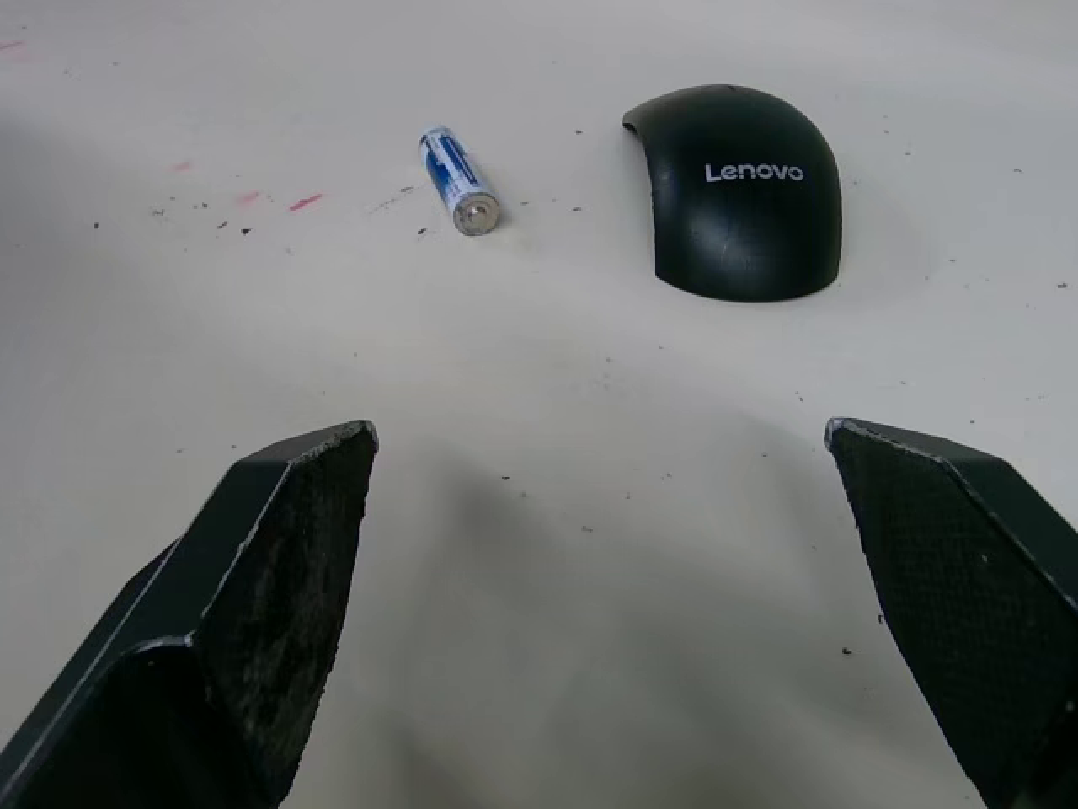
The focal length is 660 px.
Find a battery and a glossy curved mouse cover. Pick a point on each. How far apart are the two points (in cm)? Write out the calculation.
Battery: pixel (474, 206), depth: about 18.7 cm
Glossy curved mouse cover: pixel (747, 198), depth: about 16.9 cm
Offset across the image: about 7.2 cm
Depth offset = 18.7 - 16.9 = 1.8 cm
Total distance = sqrt(offset across the image^2 + depth offset^2) = sqrt(7.2^2 + 1.8^2) = 7.4 cm
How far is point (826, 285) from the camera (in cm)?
17.4
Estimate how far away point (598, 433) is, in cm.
14.0
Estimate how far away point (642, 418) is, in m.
0.14
